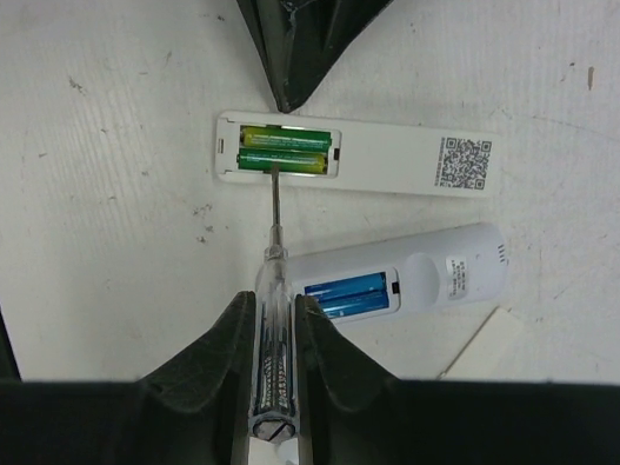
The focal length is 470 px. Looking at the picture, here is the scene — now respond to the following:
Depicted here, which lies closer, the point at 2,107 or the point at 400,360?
the point at 2,107

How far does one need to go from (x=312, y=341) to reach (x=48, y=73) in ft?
0.67

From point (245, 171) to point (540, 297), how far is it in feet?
0.66

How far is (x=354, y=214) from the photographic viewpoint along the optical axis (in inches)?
10.41

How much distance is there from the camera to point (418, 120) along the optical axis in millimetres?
260

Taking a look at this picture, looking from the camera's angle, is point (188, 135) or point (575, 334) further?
point (575, 334)

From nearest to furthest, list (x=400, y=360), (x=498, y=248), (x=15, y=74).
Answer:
(x=15, y=74) → (x=498, y=248) → (x=400, y=360)

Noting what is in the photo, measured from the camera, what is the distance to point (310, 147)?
0.773 feet

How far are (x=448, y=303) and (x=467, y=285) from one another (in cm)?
1.4

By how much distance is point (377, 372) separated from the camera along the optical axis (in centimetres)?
8.6

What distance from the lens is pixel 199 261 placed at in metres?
0.25

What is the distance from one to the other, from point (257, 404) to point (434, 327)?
0.21 m

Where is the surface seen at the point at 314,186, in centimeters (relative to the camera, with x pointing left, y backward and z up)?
(-0.2, -24.5, 2.4)

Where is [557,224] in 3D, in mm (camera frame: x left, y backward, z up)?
(-150, -288, 5)

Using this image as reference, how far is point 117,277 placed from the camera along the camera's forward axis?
24.8cm

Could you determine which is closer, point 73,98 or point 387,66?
point 73,98

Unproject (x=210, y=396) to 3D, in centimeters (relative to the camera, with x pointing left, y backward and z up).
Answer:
(1.5, -6.7, -2.4)

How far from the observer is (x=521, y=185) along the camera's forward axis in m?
0.28

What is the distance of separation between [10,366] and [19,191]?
0.10m

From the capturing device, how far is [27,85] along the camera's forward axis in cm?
22.1

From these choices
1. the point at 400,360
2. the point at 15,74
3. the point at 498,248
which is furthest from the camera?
the point at 400,360

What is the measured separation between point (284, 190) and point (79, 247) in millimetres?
115

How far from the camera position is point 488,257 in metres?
0.26
